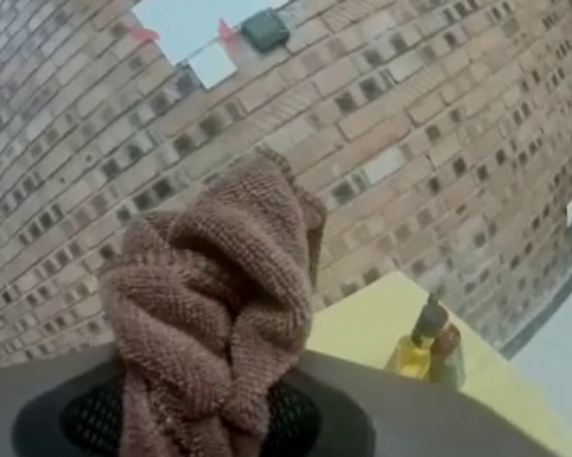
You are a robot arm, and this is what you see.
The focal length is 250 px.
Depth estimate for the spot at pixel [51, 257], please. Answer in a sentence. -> The camera is separated from the spot at pixel [51, 257] by 55.9cm.
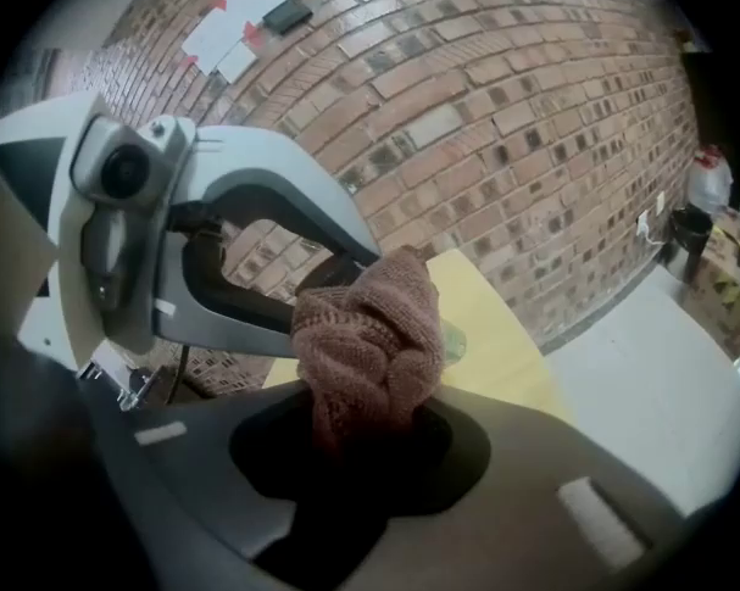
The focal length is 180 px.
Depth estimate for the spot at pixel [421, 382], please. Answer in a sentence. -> The camera is separated from the spot at pixel [421, 382] by 6.9cm.
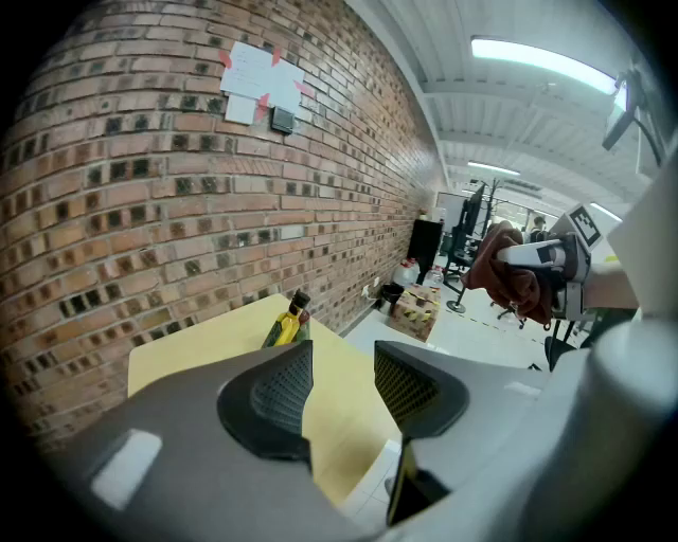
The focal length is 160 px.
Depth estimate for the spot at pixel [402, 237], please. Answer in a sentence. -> The camera is separated from the spot at pixel [402, 237] by 194.0cm.
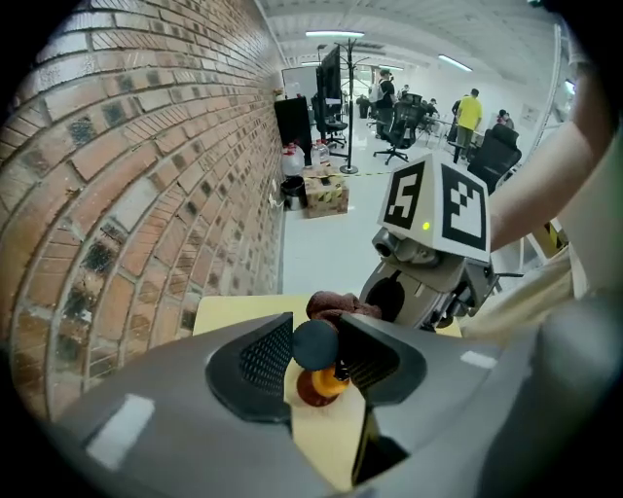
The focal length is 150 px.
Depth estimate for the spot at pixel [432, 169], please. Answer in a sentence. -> The camera is separated from the spot at pixel [432, 169] by 7.0cm.
